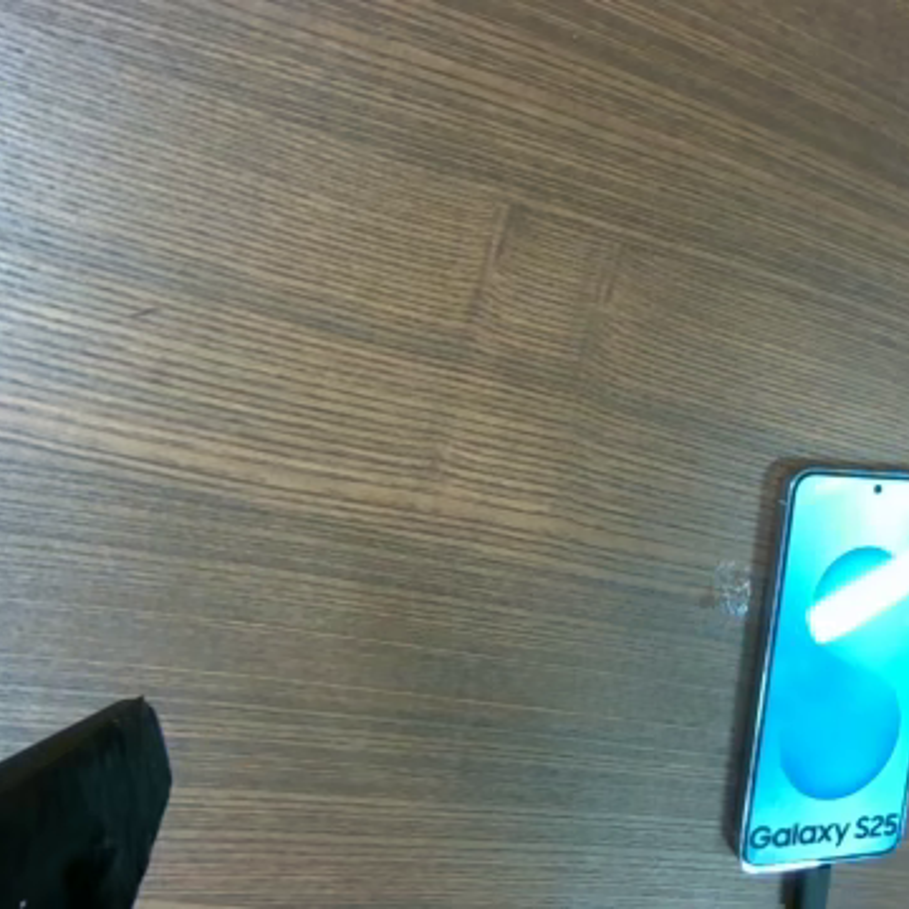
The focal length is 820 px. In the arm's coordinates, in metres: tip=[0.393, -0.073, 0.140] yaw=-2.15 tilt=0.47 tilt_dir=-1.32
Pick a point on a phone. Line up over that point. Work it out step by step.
Phone: at (867, 526)
Going straight down, the gripper lands at: (400, 513)
Error right in the picture ~ 0.159 m
Error up in the picture ~ -0.011 m
Picture right, in the arm's axes = (cos(yaw), sin(yaw)) = (cos(-2.15), sin(-2.15)) = (-0.547, -0.837)
Picture up, in the arm's axes = (-sin(yaw), cos(yaw)) = (0.837, -0.547)
Move = error right * picture right + error up * picture up = 0.159 * (-0.547, -0.837) + (-0.011) * (0.837, -0.547) = (-0.096, -0.127) m
Goal = tip + move = (0.393, -0.073) + (-0.096, -0.127) = (0.297, -0.200) m
Distance to move = sqrt((-0.096)**2 + (-0.127)**2) = 0.159 m
Already lined up (within 0.02 m)? 0.159 >= 0.02, so no
